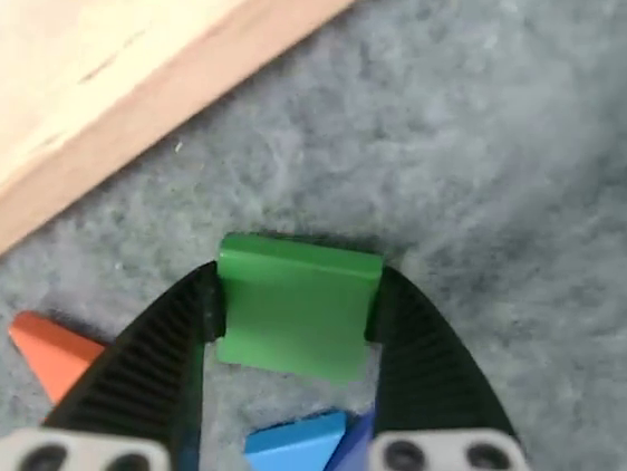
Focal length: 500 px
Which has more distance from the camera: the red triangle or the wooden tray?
The red triangle is further.
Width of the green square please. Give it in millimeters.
Something like 33 mm.
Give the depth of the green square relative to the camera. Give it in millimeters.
I'd estimate 114 mm.
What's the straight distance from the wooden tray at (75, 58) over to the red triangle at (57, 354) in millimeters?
I'd say 78 mm.
